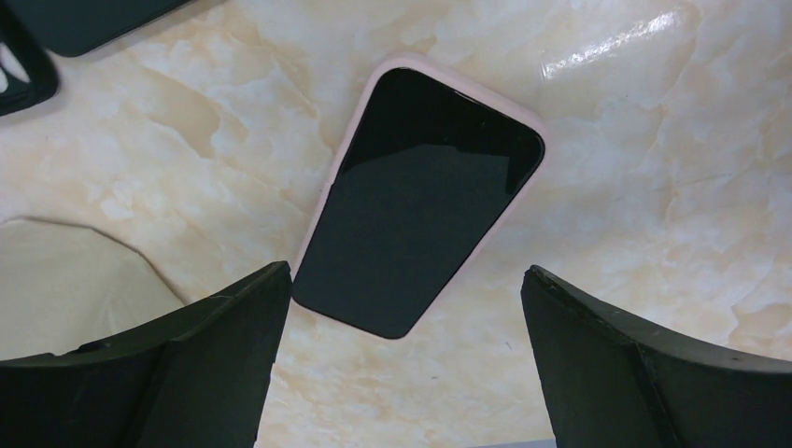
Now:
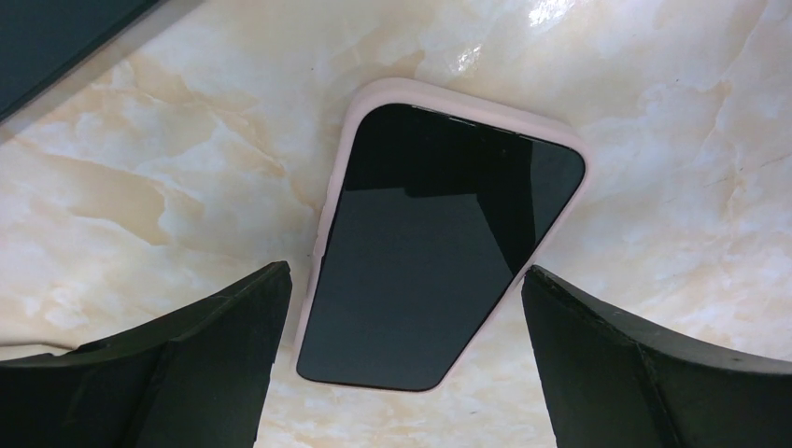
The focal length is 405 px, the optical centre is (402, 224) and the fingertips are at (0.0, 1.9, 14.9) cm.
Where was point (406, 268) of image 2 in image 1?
[393, 215]
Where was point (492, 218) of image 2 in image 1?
[469, 181]
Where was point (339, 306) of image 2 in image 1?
[334, 241]
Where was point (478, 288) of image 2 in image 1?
[450, 244]
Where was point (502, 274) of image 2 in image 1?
[471, 235]
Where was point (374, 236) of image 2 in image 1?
[372, 181]
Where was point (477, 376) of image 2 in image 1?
[442, 339]
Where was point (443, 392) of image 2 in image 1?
[410, 349]
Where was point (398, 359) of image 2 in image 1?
[375, 300]
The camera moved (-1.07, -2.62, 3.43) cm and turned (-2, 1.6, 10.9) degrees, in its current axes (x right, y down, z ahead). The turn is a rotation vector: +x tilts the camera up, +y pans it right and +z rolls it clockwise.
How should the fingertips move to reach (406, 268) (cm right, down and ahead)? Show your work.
Same point in image 1: (393, 215)
Lens distortion: small
Without the rotation = (393, 215) rotated by (2, -1.6, -10.9) degrees = (379, 204)
Shift in y = 204 − 268 = -64 px
Pixels from centre = 204 − 224 = -20 px
Depth = (focal length × move down − pixels from centre × move ahead) / shift = (405 × (-2.62) − (-20) × 3.43) / (-64) = (-1061.1 − (-68.6)) / (-64) = -992.5 / (-64) = 15.5 cm
Right of the camera = (x − centre x) × depth / focal length = (406 − 402) × 15.5 / 405 = 0.2 cm
Down from the camera = (y − centre y) × depth / focal length = (268 − 224) × 15.5 / 405 = 1.7 cm
From the fingertips = (right, down, depth) − fingertips = (0.2, 1.7, 15.5) − (0.0, 1.9, 14.9) = (0.2, -0.2, 0.6) cm
Between the fingers? maybe
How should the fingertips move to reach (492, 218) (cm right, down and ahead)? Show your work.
Same point in image 1: (469, 181)
Lens distortion: small
Without the rotation = (469, 181) rotated by (2, -1.6, -10.9) degrees = (447, 156)
Shift in y = 156 − 218 = -62 px
Pixels from centre = 156 − 224 = -68 px
Depth = (focal length × move down − pixels from centre × move ahead) / shift = (405 × (-2.62) − (-68) × 3.43) / (-62) = (-1061.1 − (-233.24)) / (-62) = -827.86 / (-62) = 13.4 cm
Right of the camera = (x − centre x) × depth / focal length = (492 − 402) × 13.4 / 405 = 3.0 cm
Down from the camera = (y − centre y) × depth / focal length = (218 − 224) × 13.4 / 405 = -0.2 cm
From the fingertips = (right, down, depth) − fingertips = (3.0, -0.2, 13.4) − (0.0, 1.9, 14.9) = (3.0, -2.1, -1.5) cm
Between the fingers? no
